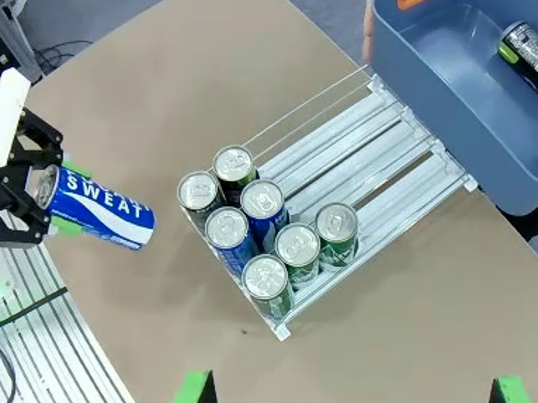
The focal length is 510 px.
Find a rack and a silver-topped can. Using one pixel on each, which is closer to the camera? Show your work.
Rack: at (361, 152), depth ≈ 76.8 cm
Silver-topped can: at (295, 240), depth ≈ 57.8 cm
Comparison: 57.8 < 76.8
Closer: silver-topped can
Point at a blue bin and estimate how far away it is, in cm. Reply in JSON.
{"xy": [438, 25], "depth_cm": 61.0}
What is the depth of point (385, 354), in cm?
68.0
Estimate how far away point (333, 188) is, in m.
0.75
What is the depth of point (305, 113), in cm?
79.3
